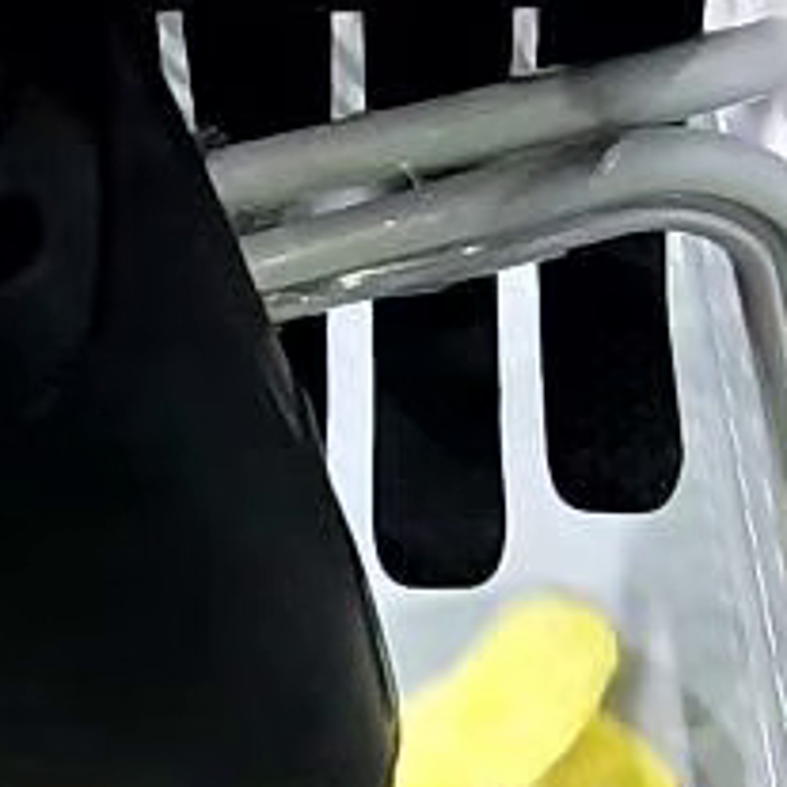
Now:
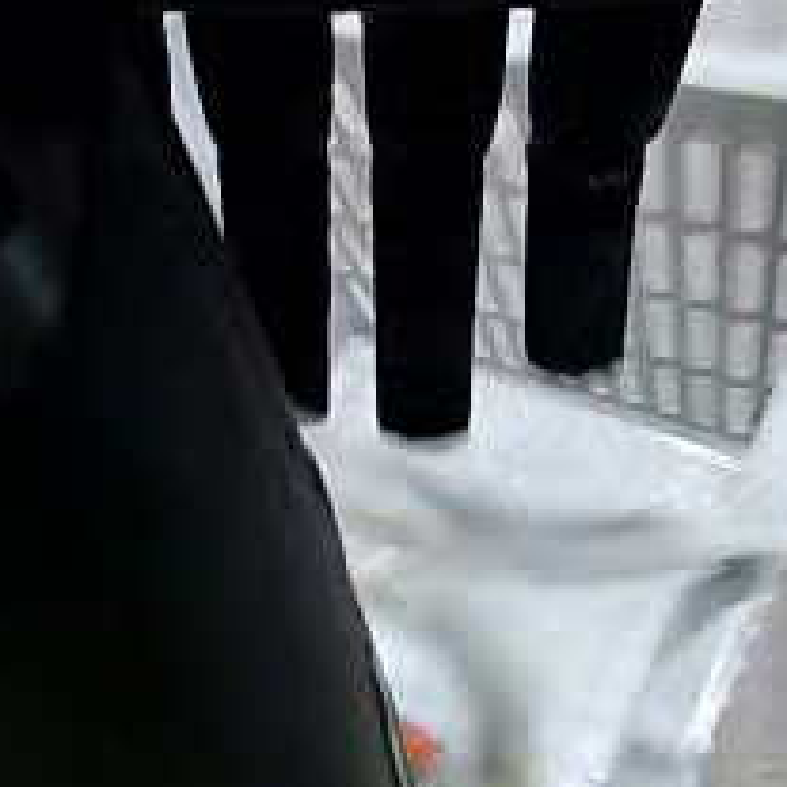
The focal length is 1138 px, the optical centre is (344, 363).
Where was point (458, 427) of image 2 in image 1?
moved
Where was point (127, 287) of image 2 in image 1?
on the gripper
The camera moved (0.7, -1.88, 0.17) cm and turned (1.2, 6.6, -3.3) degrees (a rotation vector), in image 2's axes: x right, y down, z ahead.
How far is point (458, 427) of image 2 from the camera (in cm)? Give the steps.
Match in image 1: it moved, so can't triangulate
Depth ~ 15.5 cm
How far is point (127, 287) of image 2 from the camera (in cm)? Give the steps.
Match in image 1: it moves with the camera, so can't triangulate
Depth ~ 6.1 cm
